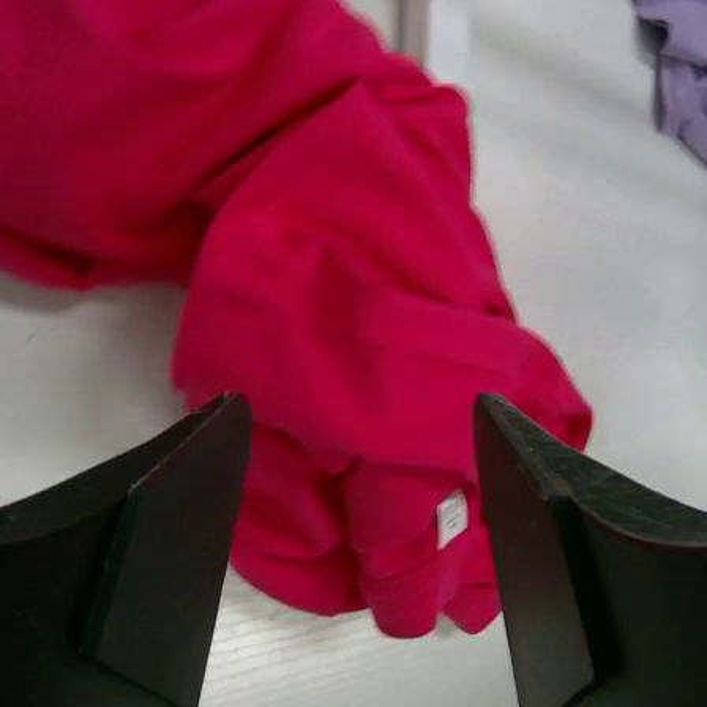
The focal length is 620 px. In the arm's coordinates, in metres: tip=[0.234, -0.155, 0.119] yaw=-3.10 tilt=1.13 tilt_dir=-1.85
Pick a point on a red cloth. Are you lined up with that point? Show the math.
Red cloth: pixel (100, 115)
Going straight down, the gripper lands at: (297, 408)
Error right in the picture ~ -0.055 m
Error up in the picture ~ 0.082 m
Picture right, in the arm's axes = (cos(yaw), sin(yaw)) = (cos(-3.10), sin(-3.10)) = (-0.999, -0.042)
Picture up, in the arm's axes = (-sin(yaw), cos(yaw)) = (0.042, -0.999)
Move = error right * picture right + error up * picture up = -0.055 * (-0.999, -0.042) + 0.082 * (0.042, -0.999) = (0.058, -0.080) m
New position = tip + move = (0.234, -0.155) + (0.058, -0.080) = (0.292, -0.235) m
Length of the move = sqrt(0.058**2 + (-0.080)**2) = 0.099 m
Lined up (within 0.02 m)? 0.099 >= 0.02, so no
